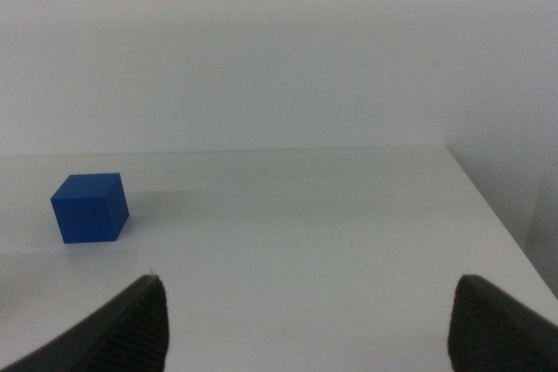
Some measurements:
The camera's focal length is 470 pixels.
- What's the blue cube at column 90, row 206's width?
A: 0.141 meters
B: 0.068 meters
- B: 0.068 meters
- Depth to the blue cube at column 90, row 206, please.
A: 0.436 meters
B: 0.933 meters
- A: 0.436 meters
